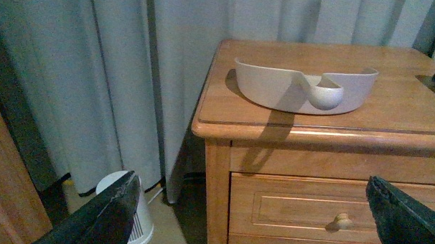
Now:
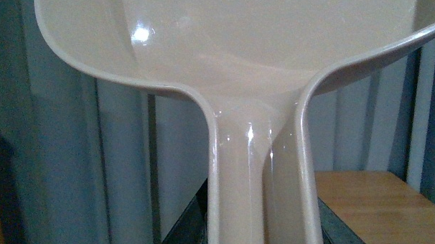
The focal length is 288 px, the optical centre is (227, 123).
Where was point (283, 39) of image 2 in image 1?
out of view
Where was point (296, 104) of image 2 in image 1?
moved
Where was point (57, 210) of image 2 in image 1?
[52, 63]
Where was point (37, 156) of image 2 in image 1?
out of view
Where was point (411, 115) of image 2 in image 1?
out of view
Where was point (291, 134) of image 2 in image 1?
moved
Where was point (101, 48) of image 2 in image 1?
out of view
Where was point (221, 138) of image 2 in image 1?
moved
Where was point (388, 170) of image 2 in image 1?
[413, 47]
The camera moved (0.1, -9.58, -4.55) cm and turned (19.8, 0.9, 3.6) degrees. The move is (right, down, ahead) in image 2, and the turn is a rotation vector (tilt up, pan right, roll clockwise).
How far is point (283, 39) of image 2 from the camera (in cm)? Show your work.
In image 1: out of view, so can't triangulate
Depth ≈ 16.8 cm
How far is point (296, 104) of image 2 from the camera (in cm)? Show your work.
In image 1: it moved, so can't triangulate
Depth ≈ 8.2 cm
